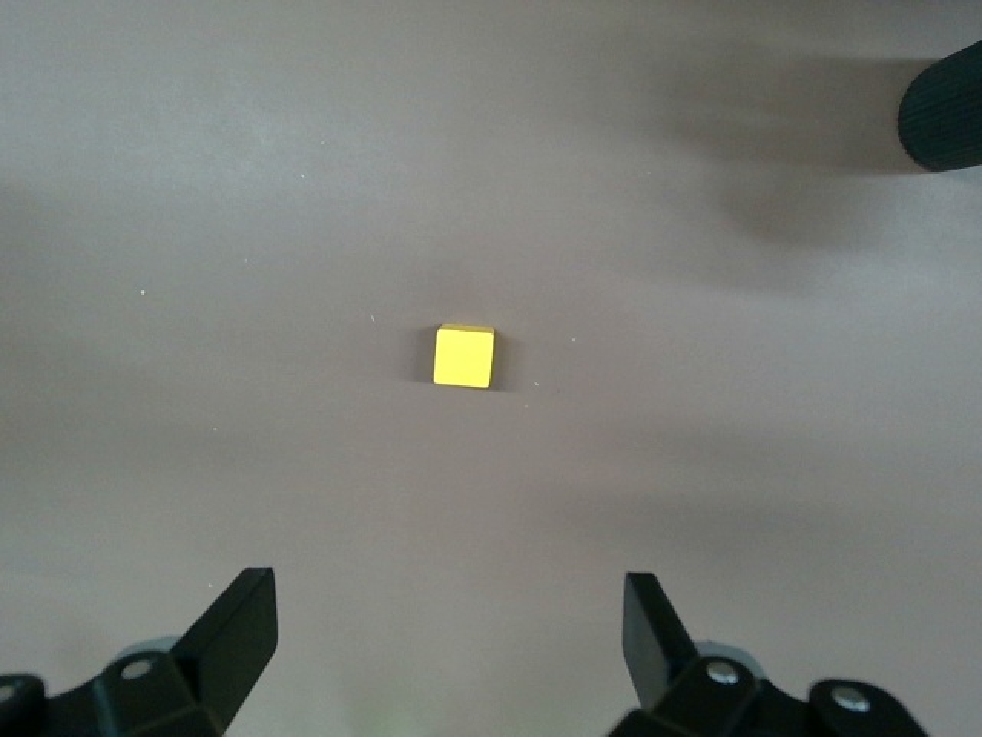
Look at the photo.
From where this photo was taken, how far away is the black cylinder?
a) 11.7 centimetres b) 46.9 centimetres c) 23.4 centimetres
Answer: b) 46.9 centimetres
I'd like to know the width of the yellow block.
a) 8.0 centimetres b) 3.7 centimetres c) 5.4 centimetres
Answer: c) 5.4 centimetres
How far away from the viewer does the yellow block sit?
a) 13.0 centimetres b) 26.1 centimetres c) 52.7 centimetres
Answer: c) 52.7 centimetres
